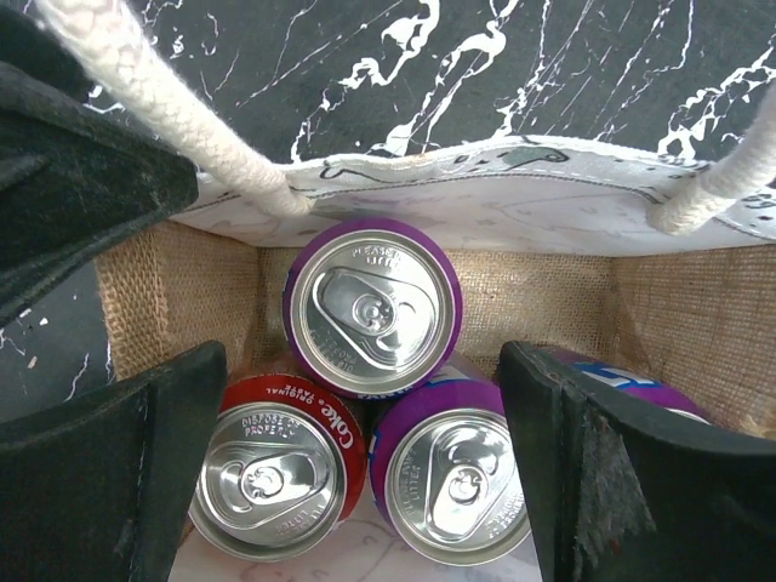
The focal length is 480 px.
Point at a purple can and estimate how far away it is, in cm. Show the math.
Position in the image: (372, 303)
Edge pixels: (372, 218), (372, 398)
Span in pixels = 398 − 218 = 180 px
Real span ≈ 5.9 cm
Distance from the camera = focal length × real span ÷ span in pixels = 480 × 5.9 ÷ 180 = 15.7 cm
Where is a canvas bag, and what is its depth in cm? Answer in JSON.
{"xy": [561, 260], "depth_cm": 26.8}
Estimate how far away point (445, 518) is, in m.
0.16
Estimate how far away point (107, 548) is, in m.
0.08
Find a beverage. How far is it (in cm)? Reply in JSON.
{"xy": [645, 388], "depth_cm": 17.0}
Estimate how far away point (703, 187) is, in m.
0.12
